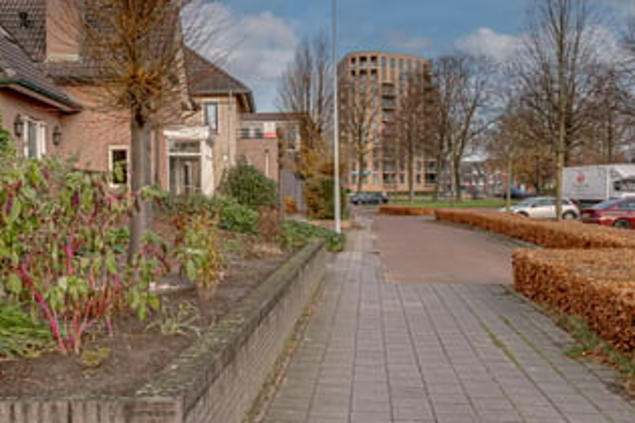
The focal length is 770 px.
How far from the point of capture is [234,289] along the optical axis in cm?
779

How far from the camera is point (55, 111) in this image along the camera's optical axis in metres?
19.0

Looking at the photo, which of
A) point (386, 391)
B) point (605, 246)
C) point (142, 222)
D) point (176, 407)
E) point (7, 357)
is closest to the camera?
point (176, 407)

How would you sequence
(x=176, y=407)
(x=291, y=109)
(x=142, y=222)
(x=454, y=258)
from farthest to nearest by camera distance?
(x=291, y=109) → (x=454, y=258) → (x=142, y=222) → (x=176, y=407)

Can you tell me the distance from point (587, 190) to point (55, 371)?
162 feet

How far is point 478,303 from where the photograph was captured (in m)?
11.1

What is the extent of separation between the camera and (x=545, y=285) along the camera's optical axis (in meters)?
10.3

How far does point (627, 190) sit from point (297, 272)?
43870 mm

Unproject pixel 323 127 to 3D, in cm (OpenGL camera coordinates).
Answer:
(25, 476, -4423)

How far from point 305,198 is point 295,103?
22.4 feet

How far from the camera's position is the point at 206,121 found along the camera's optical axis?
3231cm

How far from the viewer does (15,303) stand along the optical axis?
4854 mm

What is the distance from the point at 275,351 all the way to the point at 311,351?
957 millimetres

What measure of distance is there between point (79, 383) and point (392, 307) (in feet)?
23.3

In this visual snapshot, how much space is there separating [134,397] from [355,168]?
178 ft

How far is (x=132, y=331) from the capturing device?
5260 millimetres

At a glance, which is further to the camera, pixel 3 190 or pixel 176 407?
pixel 3 190

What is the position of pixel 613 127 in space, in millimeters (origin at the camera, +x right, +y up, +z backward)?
(21650, 6145, -58769)

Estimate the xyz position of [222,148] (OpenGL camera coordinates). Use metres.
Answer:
(-4.41, 2.91, -35.20)

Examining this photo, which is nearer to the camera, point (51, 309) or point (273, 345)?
point (51, 309)

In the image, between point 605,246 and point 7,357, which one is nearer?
point 7,357

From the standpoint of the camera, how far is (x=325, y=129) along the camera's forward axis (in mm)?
44805

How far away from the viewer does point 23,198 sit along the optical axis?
436 centimetres
